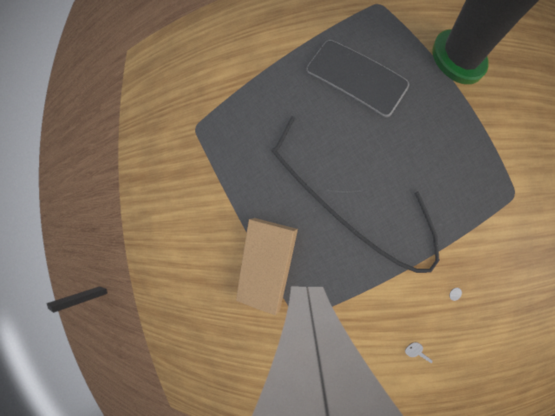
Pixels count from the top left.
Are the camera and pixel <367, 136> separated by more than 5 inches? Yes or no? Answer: yes
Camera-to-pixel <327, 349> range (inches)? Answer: 2.2
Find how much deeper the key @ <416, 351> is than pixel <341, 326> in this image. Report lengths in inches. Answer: 9.2
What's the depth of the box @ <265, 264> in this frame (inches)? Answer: 14.0
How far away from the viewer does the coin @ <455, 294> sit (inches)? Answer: 11.1
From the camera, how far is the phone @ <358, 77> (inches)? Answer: 12.0
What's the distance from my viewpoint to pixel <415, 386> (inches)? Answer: 11.9
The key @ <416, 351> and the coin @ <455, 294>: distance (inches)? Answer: 4.3
